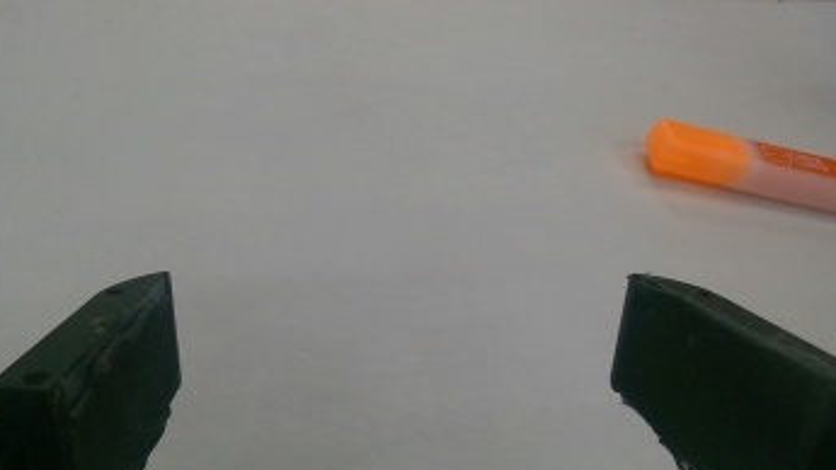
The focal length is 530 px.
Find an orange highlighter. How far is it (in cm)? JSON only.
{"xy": [747, 165], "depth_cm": 23.0}
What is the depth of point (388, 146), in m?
0.238
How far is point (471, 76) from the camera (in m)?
0.290
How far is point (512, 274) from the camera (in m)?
0.192
